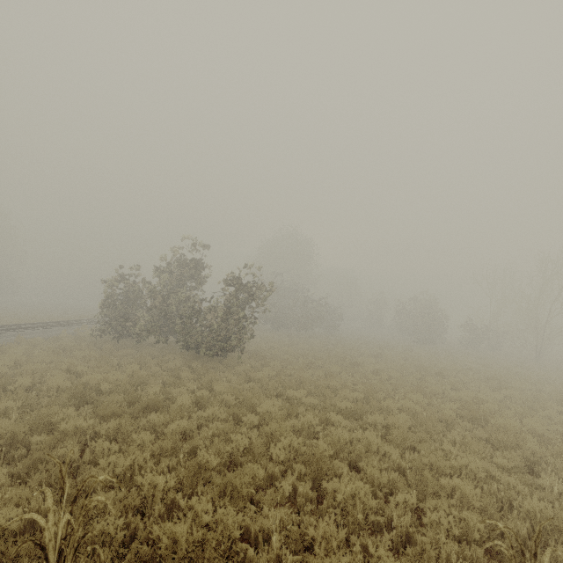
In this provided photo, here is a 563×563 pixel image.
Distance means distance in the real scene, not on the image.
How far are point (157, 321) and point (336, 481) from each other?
1472 centimetres

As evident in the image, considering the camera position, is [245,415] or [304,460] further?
[245,415]

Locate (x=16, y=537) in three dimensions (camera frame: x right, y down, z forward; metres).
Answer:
(-3.82, 3.68, 4.05)

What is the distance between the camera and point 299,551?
4098 millimetres

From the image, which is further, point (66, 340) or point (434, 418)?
point (66, 340)

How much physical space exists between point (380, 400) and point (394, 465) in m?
4.83

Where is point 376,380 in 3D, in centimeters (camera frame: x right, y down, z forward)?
(450, 466, 1327)

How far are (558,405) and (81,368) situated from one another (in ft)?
63.4

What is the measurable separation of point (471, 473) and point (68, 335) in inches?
904

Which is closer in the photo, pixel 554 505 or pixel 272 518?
pixel 272 518

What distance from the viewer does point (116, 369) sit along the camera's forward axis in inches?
506

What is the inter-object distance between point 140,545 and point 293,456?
3.34 meters

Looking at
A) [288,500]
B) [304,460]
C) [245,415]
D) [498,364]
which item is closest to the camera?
[288,500]

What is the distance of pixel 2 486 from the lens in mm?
4332

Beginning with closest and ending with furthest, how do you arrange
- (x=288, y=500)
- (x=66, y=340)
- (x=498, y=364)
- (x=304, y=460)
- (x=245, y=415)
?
1. (x=288, y=500)
2. (x=304, y=460)
3. (x=245, y=415)
4. (x=66, y=340)
5. (x=498, y=364)

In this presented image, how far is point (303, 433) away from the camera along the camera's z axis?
732cm

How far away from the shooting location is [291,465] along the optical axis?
246 inches

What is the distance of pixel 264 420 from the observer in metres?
8.20

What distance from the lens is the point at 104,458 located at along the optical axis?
5688 millimetres

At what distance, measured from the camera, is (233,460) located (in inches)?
249

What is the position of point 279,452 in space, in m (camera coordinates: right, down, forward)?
(-0.05, 3.62, 5.96)

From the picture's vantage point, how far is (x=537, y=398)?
41.0ft
